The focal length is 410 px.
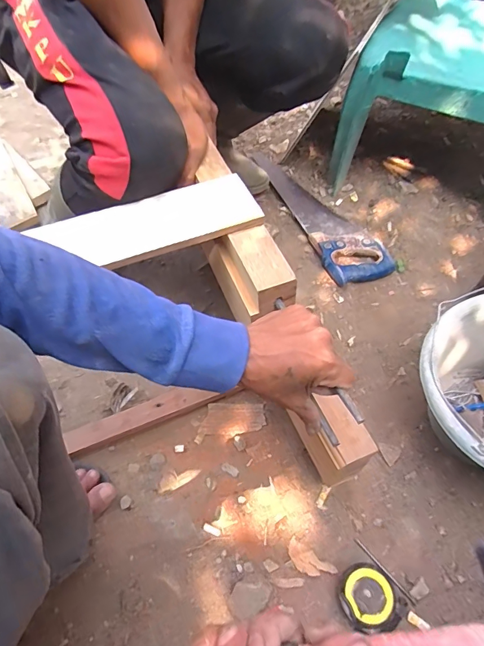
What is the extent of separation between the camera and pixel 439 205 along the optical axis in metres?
0.877

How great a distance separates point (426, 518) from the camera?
57.0cm

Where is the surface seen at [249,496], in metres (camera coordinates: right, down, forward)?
(0.010, 0.257, 0.604)

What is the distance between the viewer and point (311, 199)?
910mm

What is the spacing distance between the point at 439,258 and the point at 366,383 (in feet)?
1.016

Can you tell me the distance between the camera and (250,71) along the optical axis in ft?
2.054

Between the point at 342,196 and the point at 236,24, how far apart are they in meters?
0.423

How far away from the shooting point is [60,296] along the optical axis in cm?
31.1

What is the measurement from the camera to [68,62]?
1.476ft

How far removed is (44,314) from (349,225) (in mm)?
701

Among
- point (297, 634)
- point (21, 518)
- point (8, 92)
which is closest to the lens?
point (21, 518)

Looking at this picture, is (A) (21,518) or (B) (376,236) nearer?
(A) (21,518)

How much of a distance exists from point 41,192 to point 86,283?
2.497 ft

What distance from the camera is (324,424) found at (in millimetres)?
431

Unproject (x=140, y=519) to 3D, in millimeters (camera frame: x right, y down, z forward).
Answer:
(-147, 285, 588)

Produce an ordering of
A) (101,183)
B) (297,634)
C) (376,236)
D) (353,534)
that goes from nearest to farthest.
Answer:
(297,634)
(101,183)
(353,534)
(376,236)

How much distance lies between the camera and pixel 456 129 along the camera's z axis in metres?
0.984

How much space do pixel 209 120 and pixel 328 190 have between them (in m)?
0.392

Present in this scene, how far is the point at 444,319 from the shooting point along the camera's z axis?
554 millimetres

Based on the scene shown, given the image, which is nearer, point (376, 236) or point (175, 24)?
point (175, 24)

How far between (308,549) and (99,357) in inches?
16.14

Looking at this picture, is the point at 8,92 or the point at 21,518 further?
the point at 8,92

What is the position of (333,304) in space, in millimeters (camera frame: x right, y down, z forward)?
(174, -35, 770)
